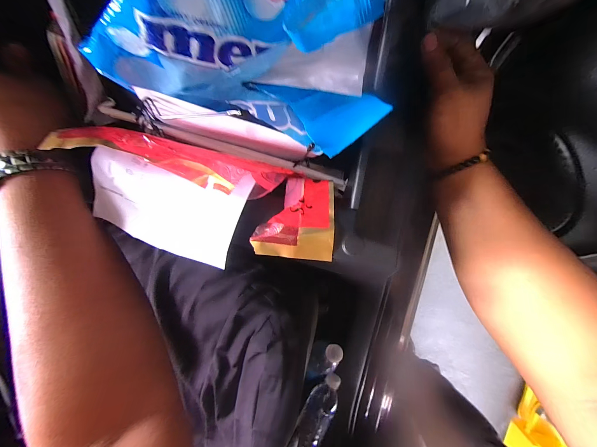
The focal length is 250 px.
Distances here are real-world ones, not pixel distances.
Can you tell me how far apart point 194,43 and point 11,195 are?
0.618 feet

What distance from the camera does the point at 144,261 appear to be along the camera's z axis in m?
0.347

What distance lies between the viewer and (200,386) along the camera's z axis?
371mm

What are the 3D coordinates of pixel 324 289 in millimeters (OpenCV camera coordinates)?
(59, 147, 565)

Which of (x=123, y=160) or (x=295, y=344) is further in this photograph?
(x=295, y=344)

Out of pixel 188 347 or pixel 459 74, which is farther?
pixel 188 347

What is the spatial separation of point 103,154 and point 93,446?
22.4cm

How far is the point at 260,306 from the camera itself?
1.081 ft

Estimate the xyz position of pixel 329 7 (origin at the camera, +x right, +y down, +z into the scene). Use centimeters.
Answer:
(1.6, -11.1, 13.0)

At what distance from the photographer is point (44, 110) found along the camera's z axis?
23.0cm

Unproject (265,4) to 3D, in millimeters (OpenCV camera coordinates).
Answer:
(-17, -114, 132)

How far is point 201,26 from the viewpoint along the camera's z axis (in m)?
0.137

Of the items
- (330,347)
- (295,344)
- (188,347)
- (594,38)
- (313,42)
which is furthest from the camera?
(330,347)

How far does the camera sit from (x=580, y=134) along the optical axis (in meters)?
0.235

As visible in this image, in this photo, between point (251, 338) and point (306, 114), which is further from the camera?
point (251, 338)

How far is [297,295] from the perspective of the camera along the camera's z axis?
356mm

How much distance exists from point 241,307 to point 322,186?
207 millimetres

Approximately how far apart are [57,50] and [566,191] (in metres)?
0.501

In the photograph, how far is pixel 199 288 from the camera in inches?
13.65

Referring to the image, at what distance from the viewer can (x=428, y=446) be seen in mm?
536

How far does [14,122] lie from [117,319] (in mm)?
185

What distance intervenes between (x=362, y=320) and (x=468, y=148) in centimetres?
37.9

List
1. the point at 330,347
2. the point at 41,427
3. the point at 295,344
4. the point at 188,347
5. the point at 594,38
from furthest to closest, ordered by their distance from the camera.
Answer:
the point at 330,347, the point at 188,347, the point at 295,344, the point at 594,38, the point at 41,427
